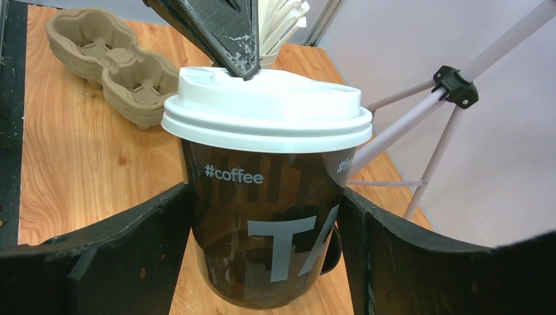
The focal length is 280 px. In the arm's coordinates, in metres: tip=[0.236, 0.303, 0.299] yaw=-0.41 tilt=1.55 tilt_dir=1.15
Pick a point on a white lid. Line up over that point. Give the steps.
White lid: pixel (280, 113)
Where the gripper would land: (263, 189)
Offset right in the picture: about -0.020 m, after correcting for the viewing angle (in raw pixels, the point is right of the landing spot)
Offset up in the picture: about -0.011 m, after correcting for the viewing angle (in raw pixels, the point is above the landing spot)
Picture right, in the arm's axes = (cos(yaw), sin(yaw)) = (cos(-0.41), sin(-0.41)) = (0.917, -0.399)
Picture up, in the arm's axes = (-sin(yaw), cos(yaw)) = (0.399, 0.917)
Move = offset right * picture right + offset up * picture up = -0.020 * (0.917, -0.399) + (-0.011) * (0.399, 0.917) = (-0.023, -0.002) m
Target = tip + move = (0.236, 0.303) + (-0.023, -0.002) = (0.213, 0.301) m
Length of the move = sqrt((-0.023)^2 + (-0.002)^2) = 0.023 m
Already lined up (within 0.02 m)? 0.023 >= 0.02, so no
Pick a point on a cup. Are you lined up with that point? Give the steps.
Cup: pixel (271, 130)
Where the gripper would land: (263, 189)
Offset right in the picture: about -0.022 m, after correcting for the viewing angle (in raw pixels, the point is right of the landing spot)
Offset up in the picture: about -0.017 m, after correcting for the viewing angle (in raw pixels, the point is above the landing spot)
Picture right, in the arm's axes = (cos(yaw), sin(yaw)) = (cos(-0.41), sin(-0.41)) = (0.917, -0.399)
Picture up, in the arm's axes = (-sin(yaw), cos(yaw)) = (0.399, 0.917)
Move = offset right * picture right + offset up * picture up = -0.022 * (0.917, -0.399) + (-0.017) * (0.399, 0.917) = (-0.027, -0.007) m
Target = tip + move = (0.236, 0.303) + (-0.027, -0.007) = (0.209, 0.296) m
Length of the move = sqrt((-0.027)^2 + (-0.007)^2) = 0.028 m
Lined up (within 0.02 m)? 0.028 >= 0.02, so no
